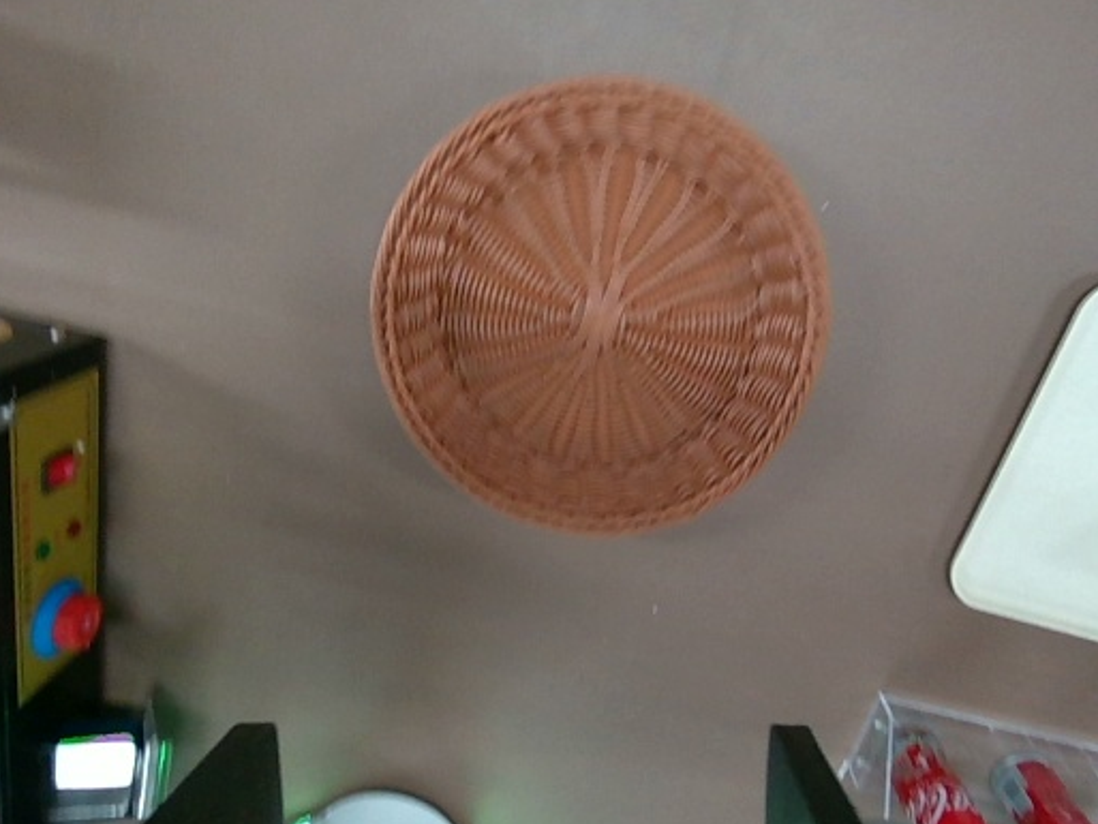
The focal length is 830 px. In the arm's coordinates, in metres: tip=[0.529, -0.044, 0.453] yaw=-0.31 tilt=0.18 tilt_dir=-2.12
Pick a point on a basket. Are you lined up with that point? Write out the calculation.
Basket: pixel (602, 294)
Going straight down, the gripper lands at: (597, 330)
Offset right in the image ≈ 0.003 m
Offset up in the image ≈ 0.025 m
Image right, in the arm's axes = (cos(yaw), sin(yaw)) = (cos(-0.31), sin(-0.31)) = (0.952, -0.305)
Image up, in the arm's axes = (-sin(yaw), cos(yaw)) = (0.305, 0.952)
Move = offset right × image right + offset up × image up = 0.003 × (0.952, -0.305) + 0.025 × (0.305, 0.952) = (0.010, 0.023) m
New position = tip + move = (0.529, -0.044) + (0.010, 0.023) = (0.539, -0.021) m
Distance to move = √(0.010² + 0.023²) = 0.025 m
Lined up (within 0.02 m)? 0.025 ≥ 0.02, so no
